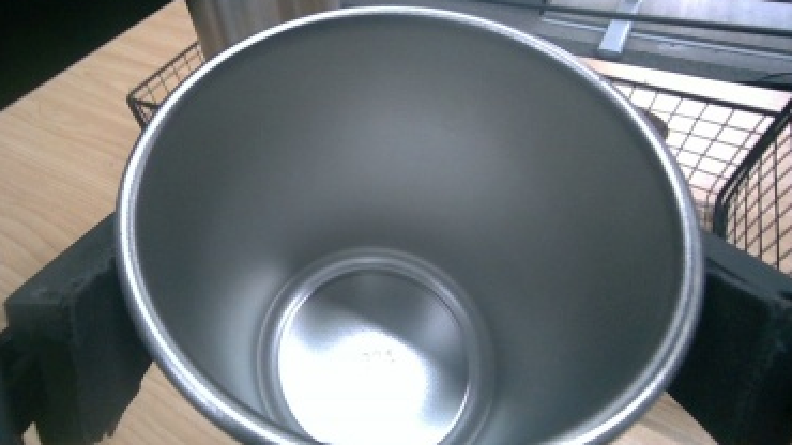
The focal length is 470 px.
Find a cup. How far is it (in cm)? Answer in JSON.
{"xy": [407, 200], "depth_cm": 11.2}
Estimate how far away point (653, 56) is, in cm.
147.4
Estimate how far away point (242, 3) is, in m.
0.23
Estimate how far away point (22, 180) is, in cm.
39.6
